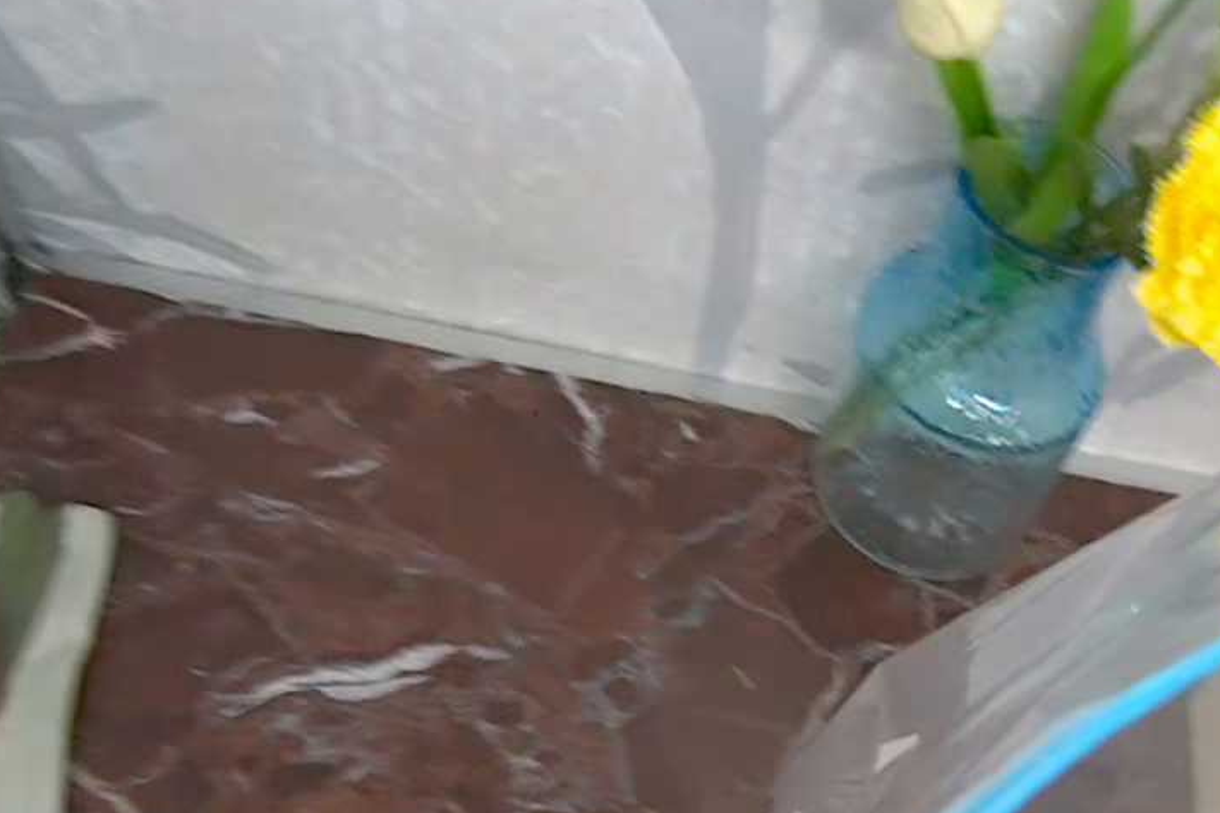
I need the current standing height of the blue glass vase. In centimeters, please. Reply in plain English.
I'd say 17.4 centimetres.
